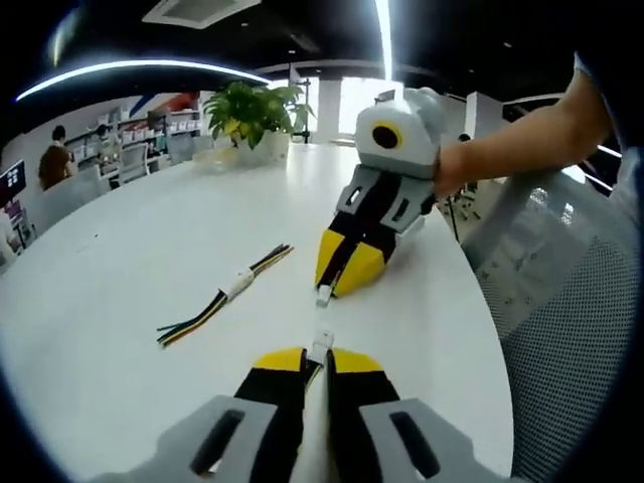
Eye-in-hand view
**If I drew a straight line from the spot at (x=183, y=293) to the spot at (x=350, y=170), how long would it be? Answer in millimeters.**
627mm

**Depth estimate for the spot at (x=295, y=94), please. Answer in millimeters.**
562mm

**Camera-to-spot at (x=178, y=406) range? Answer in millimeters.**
77mm

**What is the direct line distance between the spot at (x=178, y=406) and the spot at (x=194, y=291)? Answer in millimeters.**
104mm

